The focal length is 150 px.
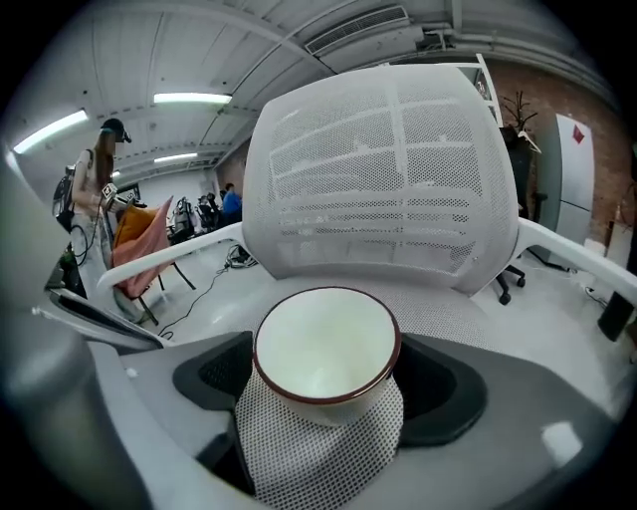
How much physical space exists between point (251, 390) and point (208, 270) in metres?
1.85

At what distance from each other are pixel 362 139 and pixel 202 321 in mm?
1128

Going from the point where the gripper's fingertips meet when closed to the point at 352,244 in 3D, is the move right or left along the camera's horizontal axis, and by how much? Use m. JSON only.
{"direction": "right", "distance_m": 0.065}

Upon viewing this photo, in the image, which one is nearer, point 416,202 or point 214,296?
point 416,202

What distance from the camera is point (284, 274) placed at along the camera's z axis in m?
0.33

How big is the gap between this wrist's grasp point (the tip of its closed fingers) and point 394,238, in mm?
185

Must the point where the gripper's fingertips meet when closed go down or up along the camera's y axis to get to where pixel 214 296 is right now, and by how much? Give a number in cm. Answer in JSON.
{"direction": "down", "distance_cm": 23.1}

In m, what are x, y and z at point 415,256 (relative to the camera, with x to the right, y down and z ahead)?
(0.153, -0.005, 0.213)

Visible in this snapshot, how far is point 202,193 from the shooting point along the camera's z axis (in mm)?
4315

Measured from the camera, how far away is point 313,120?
0.21 meters

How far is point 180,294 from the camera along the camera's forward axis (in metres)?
1.08

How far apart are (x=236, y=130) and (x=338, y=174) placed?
4.95 meters

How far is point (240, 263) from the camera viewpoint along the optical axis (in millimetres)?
1453

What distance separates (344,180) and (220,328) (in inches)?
11.97

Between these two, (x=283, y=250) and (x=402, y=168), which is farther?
(x=283, y=250)

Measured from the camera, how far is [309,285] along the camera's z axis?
290 mm

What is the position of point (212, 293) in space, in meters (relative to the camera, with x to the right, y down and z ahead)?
(-0.853, 0.273, 1.061)

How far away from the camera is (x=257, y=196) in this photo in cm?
26.0

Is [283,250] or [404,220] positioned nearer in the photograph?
[404,220]

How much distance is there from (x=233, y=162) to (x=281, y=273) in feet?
17.35

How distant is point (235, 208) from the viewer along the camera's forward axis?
2927 millimetres

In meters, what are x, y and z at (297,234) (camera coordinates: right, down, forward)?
(-0.038, -0.045, 0.270)

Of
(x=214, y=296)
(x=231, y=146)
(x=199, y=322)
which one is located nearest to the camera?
(x=199, y=322)

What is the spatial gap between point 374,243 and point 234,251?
1819mm

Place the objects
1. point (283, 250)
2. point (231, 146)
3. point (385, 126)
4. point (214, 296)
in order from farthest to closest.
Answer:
point (231, 146) > point (214, 296) > point (283, 250) > point (385, 126)

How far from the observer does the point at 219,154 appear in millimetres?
3857

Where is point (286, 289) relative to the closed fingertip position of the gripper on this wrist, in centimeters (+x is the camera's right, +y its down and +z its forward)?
(-5.5, 0.5, 18.1)
